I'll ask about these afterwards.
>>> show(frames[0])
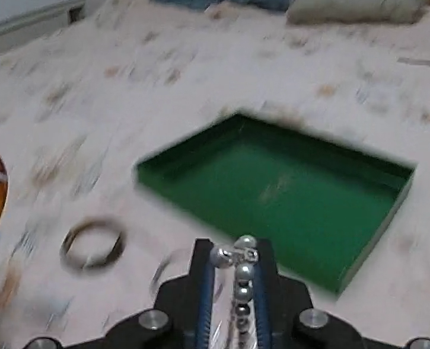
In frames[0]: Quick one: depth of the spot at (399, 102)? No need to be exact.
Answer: Approximately 68 cm
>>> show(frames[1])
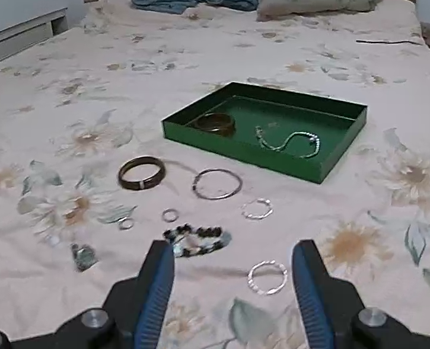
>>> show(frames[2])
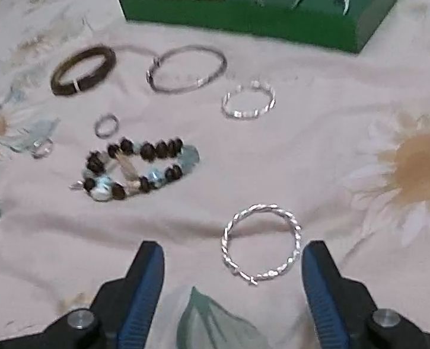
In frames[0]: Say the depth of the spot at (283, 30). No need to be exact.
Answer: Approximately 124 cm
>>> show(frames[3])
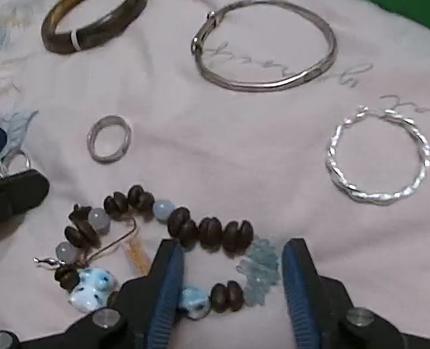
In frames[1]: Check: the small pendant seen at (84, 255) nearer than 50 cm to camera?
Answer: Yes
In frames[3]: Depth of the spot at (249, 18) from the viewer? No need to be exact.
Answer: Approximately 18 cm
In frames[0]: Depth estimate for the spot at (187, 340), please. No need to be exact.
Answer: Approximately 8 cm
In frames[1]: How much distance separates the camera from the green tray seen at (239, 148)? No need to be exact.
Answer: Approximately 55 cm
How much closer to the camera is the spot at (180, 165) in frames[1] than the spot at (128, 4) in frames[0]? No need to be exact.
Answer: 106 cm
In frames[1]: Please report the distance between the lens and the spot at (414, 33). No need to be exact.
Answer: Approximately 122 cm
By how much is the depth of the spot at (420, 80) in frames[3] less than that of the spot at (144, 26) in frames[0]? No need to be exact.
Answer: 133 cm
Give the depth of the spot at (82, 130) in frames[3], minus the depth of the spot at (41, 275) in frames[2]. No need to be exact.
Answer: -4 cm
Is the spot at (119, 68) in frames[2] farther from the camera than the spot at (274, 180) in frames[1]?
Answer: No
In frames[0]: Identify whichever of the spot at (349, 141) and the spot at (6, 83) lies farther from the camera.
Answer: The spot at (6, 83)
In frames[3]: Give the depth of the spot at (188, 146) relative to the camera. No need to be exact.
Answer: Approximately 14 cm
